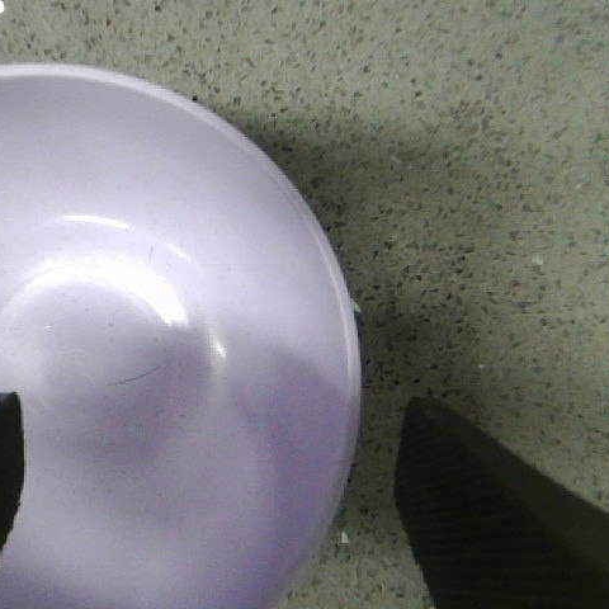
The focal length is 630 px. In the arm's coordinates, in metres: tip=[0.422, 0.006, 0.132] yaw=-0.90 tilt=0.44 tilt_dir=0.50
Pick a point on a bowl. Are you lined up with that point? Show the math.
Bowl: at (57, 235)
Spot straight below the gripper: (192, 402)
Gap right in the picture ≈ -0.040 m
Gap up in the picture ≈ 0.047 m
Picture right, in the arm's axes = (cos(yaw), sin(yaw)) = (cos(-0.90), sin(-0.90)) = (0.622, -0.783)
Picture up, in the arm's axes = (-sin(yaw), cos(yaw)) = (0.783, 0.622)
Move = gap right · picture right + gap up · picture up = -0.040 · (0.622, -0.783) + 0.047 · (0.783, 0.622) = (0.012, 0.061) m
New position = tip + move = (0.422, 0.006) + (0.012, 0.061) = (0.434, 0.067) m
Distance to move = √(0.012² + 0.061²) = 0.062 m
Lined up (within 0.02 m)? 0.062 ≥ 0.02, so no
